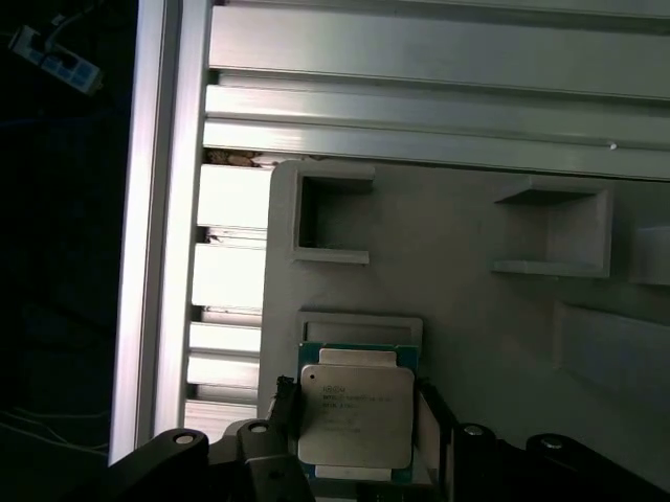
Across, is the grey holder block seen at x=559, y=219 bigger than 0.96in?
Yes
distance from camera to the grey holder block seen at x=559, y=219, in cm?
18.7
